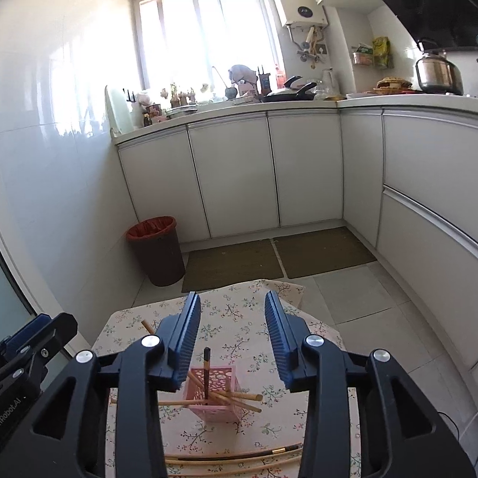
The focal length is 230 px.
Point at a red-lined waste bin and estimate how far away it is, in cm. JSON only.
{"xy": [152, 238], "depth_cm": 97.4}
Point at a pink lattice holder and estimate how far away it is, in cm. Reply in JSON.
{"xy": [228, 414], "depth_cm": 27.8}
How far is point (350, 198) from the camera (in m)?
1.122
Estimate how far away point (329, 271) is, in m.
1.006
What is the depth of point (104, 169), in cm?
91.8
